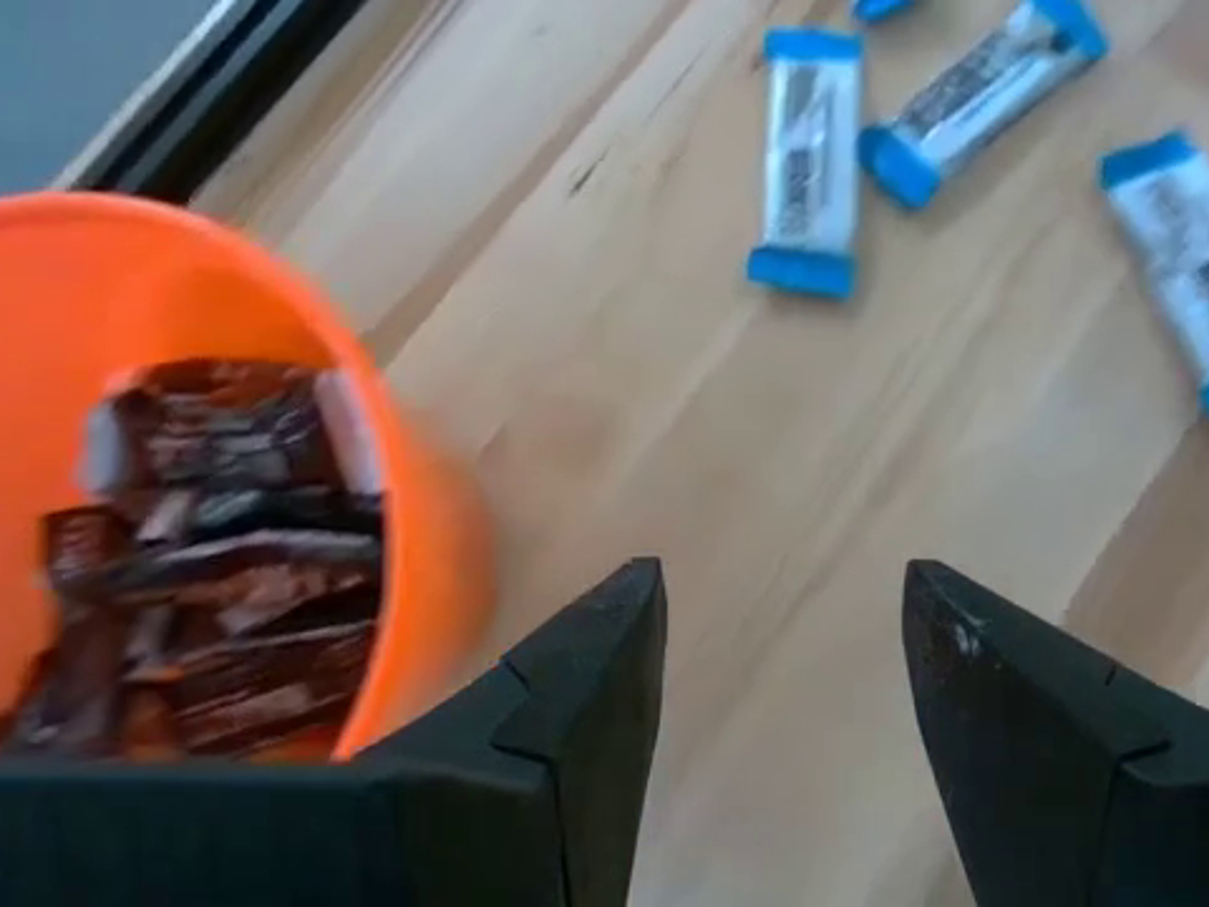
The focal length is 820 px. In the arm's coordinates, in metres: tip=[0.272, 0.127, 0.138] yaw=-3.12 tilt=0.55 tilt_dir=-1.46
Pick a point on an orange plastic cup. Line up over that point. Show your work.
Orange plastic cup: at (71, 285)
Going straight down, the gripper lands at: (780, 617)
Error right in the image ~ -0.156 m
Error up in the image ~ 0.071 m
Image right, in the arm's axes = (cos(yaw), sin(yaw)) = (cos(-3.12), sin(-3.12)) = (-1.000, -0.022)
Image up, in the arm's axes = (-sin(yaw), cos(yaw)) = (0.022, -1.000)
Move = error right * image right + error up * image up = -0.156 * (-1.000, -0.022) + 0.071 * (0.022, -1.000) = (0.158, -0.068) m
Goal = tip + move = (0.272, 0.127) + (0.158, -0.068) = (0.430, 0.059) m
Distance to move = sqrt(0.158**2 + (-0.068)**2) = 0.172 m
Lined up already (within 0.02 m)? 0.172 >= 0.02, so no
